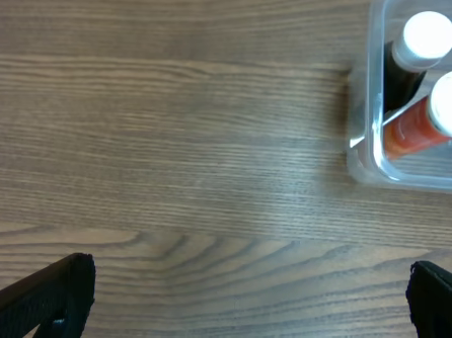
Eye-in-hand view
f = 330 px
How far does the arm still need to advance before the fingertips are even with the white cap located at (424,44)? 125 mm forward.
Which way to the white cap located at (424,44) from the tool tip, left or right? Pretty sure it's right.
